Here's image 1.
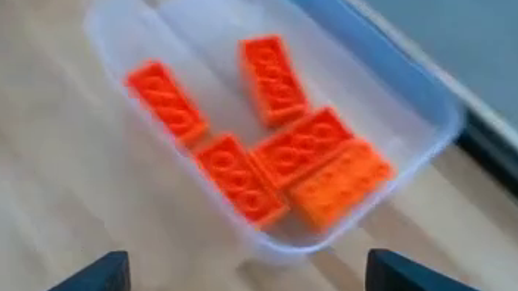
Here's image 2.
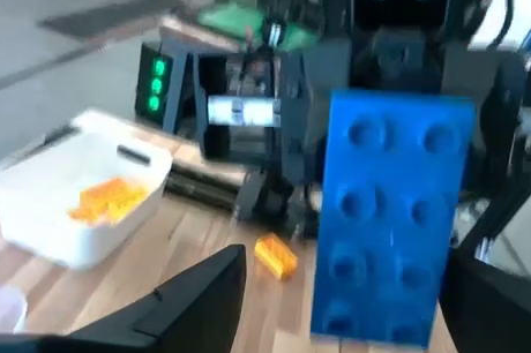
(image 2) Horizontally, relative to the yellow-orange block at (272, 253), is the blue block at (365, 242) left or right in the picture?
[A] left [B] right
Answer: B
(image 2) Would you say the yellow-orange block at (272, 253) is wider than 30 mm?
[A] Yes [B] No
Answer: A
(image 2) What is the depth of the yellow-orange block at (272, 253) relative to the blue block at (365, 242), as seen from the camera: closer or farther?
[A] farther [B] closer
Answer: A
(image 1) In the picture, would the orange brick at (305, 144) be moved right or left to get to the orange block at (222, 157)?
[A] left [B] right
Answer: A
